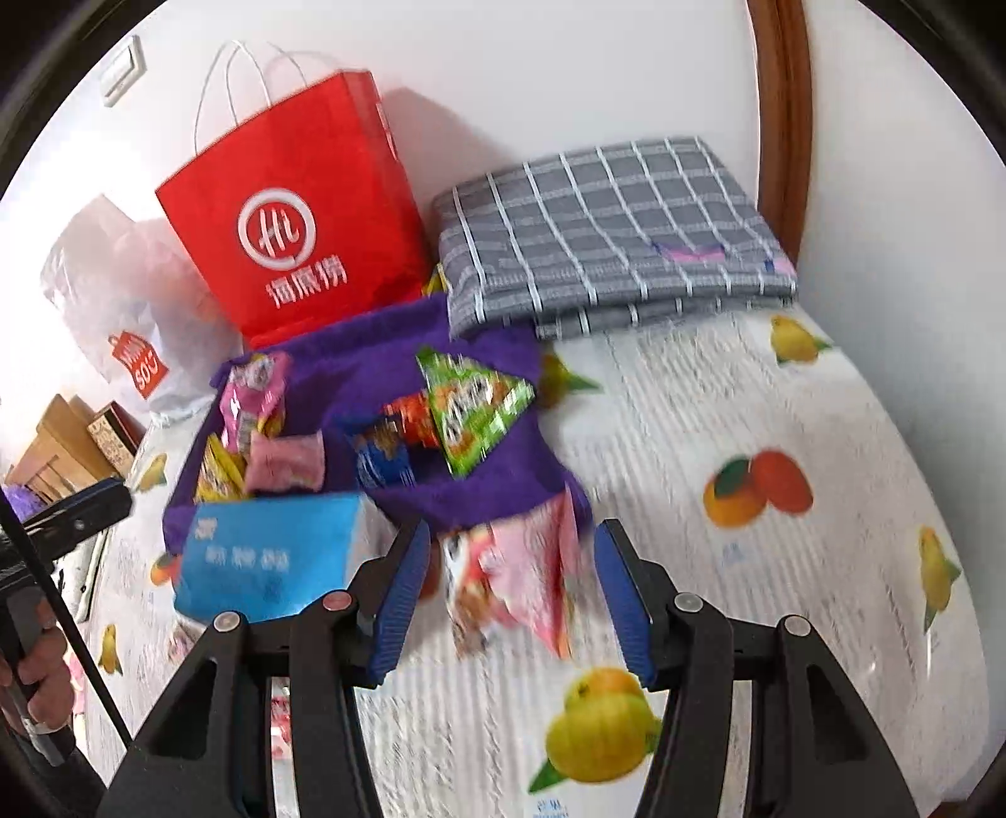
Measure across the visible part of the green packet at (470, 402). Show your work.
Actual size: about 6.5 cm
Opposite edges: (432, 415), (529, 383)
Apparent size = sqrt((529 - 432)^2 + (415 - 383)^2) = 102 px
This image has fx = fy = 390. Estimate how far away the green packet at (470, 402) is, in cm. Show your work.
Depth = focal length * actual size / apparent size = 390 * 6.5 / 102 = 24.9 cm
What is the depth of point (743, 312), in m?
0.304
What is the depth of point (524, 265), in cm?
30.1
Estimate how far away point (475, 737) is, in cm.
15.1
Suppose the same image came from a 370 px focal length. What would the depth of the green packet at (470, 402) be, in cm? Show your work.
Depth = focal length * actual size / apparent size = 370 * 6.5 / 102 = 23.6 cm
